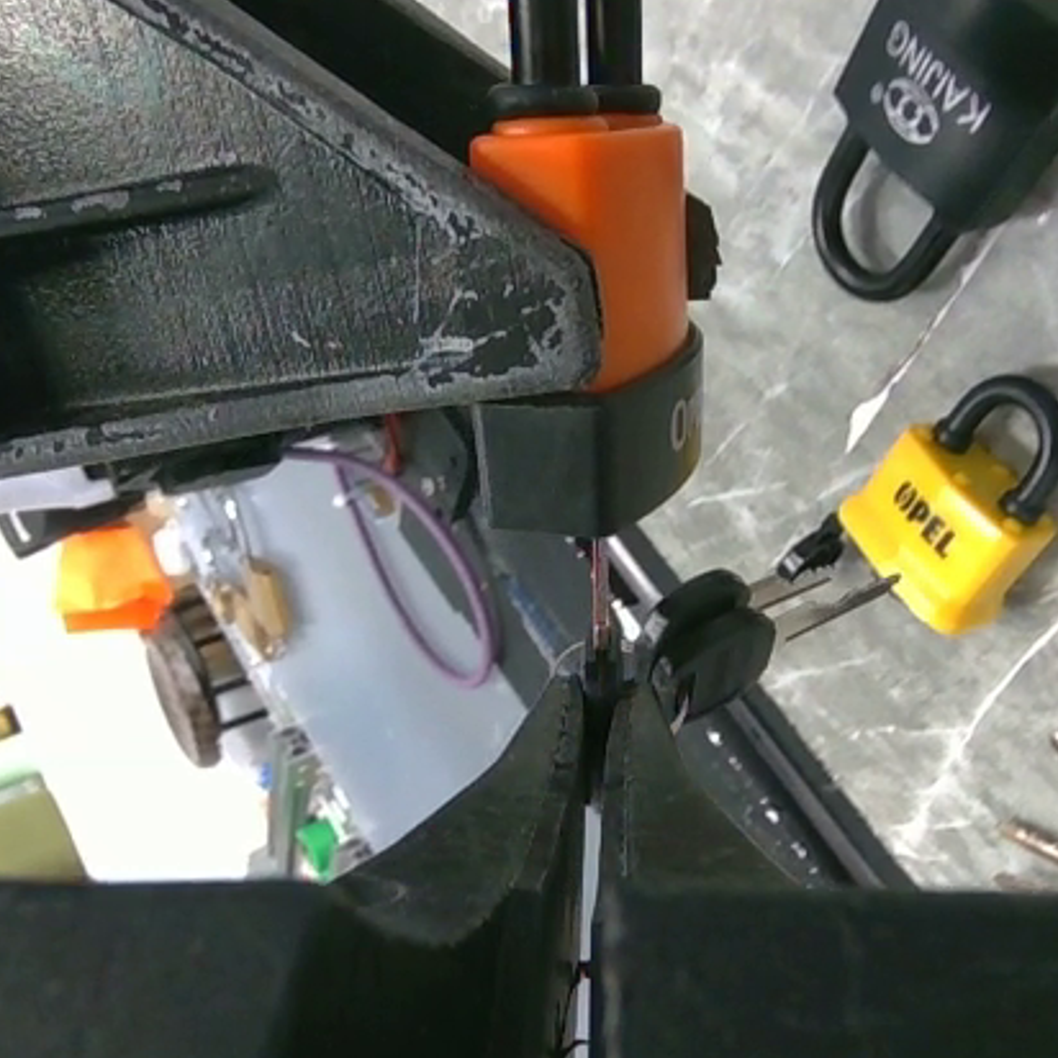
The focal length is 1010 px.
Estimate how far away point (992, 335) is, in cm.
25.8
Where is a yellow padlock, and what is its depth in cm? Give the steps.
Pixel: (943, 520)
Edge pixels: (894, 590), (1057, 398)
Apparent span = sqrt((1057 - 894)**2 + (590 - 398)**2) = 252 px
Physical span ~ 6.3 cm
Distance from the camera = focal length * physical span / apparent span = 1010 * 6.3 / 252 = 25.2 cm
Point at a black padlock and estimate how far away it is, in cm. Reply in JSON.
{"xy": [984, 57], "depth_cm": 20.9}
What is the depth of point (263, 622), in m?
0.822
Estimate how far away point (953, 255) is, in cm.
25.9
